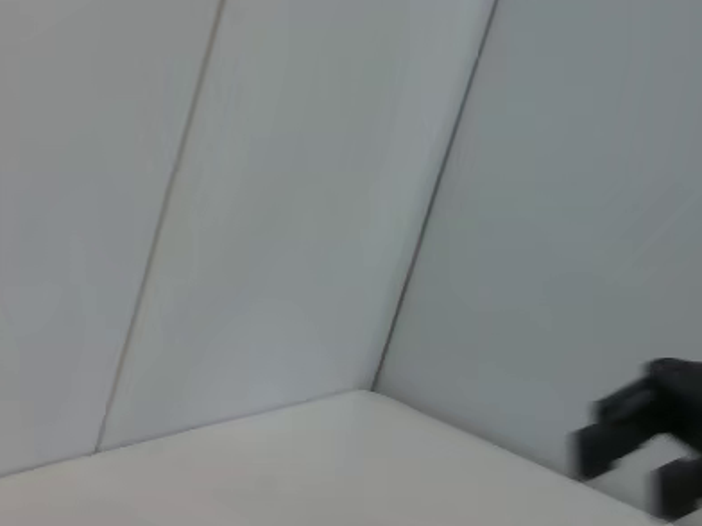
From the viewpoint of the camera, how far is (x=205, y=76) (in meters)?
0.645

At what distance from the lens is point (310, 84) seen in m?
0.749

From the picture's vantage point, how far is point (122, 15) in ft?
1.865

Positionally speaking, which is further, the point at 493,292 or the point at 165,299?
the point at 493,292

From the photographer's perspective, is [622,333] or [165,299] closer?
[165,299]

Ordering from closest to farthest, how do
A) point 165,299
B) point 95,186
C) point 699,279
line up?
1. point 95,186
2. point 165,299
3. point 699,279

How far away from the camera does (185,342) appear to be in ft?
2.376

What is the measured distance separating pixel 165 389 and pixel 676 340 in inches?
16.85

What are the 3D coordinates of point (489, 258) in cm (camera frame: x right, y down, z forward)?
(12.3, -0.4, 96.9)

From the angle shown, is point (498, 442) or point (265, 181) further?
point (498, 442)

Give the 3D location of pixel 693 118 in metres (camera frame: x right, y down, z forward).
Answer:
(0.277, -0.117, 0.887)

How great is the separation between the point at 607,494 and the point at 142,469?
43.0cm

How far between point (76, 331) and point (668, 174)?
51.1cm

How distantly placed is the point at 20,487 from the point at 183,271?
0.165 metres

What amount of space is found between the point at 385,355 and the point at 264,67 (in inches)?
15.65

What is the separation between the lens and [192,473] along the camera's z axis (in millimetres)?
703

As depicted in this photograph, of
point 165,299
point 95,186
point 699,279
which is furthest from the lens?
point 699,279

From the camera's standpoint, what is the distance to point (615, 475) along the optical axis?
92.8 centimetres

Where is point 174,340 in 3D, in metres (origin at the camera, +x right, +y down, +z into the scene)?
(-0.115, 0.051, 0.713)

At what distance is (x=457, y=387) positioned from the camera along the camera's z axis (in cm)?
98.7

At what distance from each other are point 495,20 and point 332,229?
26.0cm

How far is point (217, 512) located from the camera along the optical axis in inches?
25.91

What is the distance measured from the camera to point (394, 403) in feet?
3.274
